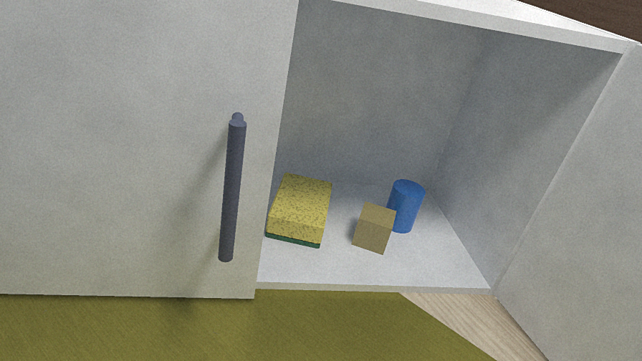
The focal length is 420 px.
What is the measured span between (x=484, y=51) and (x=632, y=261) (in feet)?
0.915

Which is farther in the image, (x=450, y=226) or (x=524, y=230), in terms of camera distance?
(x=450, y=226)

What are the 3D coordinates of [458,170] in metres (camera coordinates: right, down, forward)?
(0.172, -0.012, 0.523)

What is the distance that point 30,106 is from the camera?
25.8 centimetres

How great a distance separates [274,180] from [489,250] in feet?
0.884

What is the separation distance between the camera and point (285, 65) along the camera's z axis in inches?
10.49

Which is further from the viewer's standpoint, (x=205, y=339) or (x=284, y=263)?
(x=284, y=263)

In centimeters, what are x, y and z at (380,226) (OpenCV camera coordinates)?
(6.2, 4.9, 43.8)

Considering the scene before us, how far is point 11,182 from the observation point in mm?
283

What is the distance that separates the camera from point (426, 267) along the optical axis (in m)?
0.451

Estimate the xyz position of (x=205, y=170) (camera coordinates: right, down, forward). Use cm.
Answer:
(-8.3, -0.7, 29.9)

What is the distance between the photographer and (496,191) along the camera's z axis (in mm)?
445

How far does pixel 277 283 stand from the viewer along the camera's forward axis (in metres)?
0.392

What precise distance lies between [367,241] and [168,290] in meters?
0.207

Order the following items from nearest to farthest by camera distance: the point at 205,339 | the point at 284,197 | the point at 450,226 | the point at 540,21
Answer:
the point at 540,21 < the point at 205,339 < the point at 284,197 < the point at 450,226

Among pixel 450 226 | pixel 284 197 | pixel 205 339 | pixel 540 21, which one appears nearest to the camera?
pixel 540 21

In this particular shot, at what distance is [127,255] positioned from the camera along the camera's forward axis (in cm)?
33.1

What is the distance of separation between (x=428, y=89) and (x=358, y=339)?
0.308 meters

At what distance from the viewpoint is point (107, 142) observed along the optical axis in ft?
0.910

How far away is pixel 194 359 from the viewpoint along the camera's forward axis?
0.320 meters

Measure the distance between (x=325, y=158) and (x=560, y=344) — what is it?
322mm

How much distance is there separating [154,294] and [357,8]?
1.145 feet

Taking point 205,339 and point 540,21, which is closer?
point 540,21
